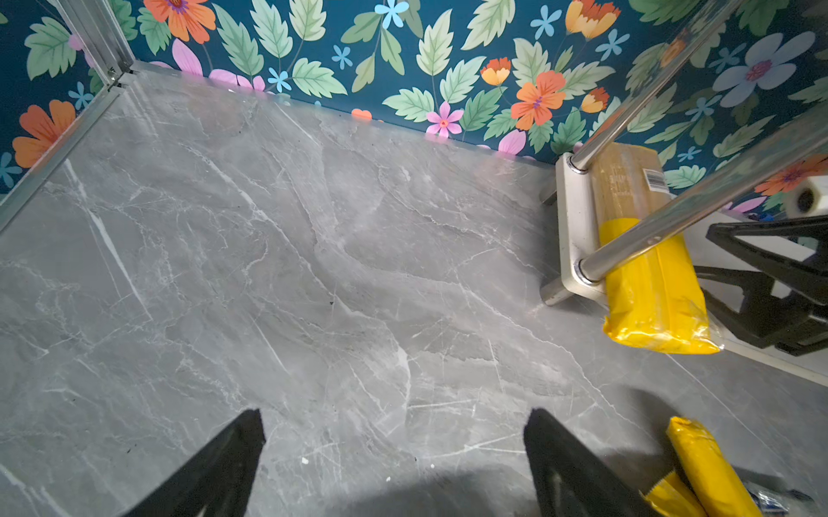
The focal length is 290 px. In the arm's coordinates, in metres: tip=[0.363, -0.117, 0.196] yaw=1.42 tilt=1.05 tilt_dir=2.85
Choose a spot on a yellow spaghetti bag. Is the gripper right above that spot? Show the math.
Yellow spaghetti bag: at (722, 494)
Where the gripper would land: (351, 444)
Gap right in the image ≈ 0.316 m
Gap up in the image ≈ -0.035 m
Image right, in the arm's axes = (cos(yaw), sin(yaw)) = (cos(1.42), sin(1.42)) = (0.150, 0.989)
Image up, in the arm's axes = (-sin(yaw), cos(yaw)) = (-0.989, 0.150)
Move = gap right * image right + gap up * image up = 0.316 * (0.150, 0.989) + (-0.035) * (-0.989, 0.150) = (0.082, 0.307) m
New position = tip + move = (0.363, -0.117) + (0.082, 0.307) = (0.445, 0.190) m
Length of the move = sqrt(0.082^2 + 0.307^2) = 0.318 m
Lined up (within 0.02 m)? 0.318 >= 0.02, so no
